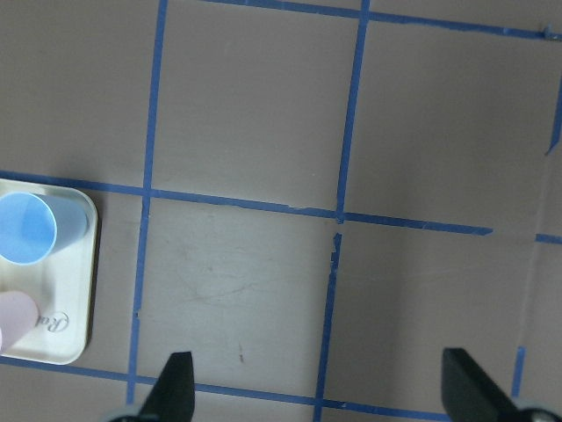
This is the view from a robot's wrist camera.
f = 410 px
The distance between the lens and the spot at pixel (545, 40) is 47.7 centimeters.
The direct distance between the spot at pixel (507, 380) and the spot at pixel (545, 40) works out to 41.3 centimeters.
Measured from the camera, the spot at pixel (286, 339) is 51.4 centimeters away.
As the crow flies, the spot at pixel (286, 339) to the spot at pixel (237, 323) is 6.6 centimeters.
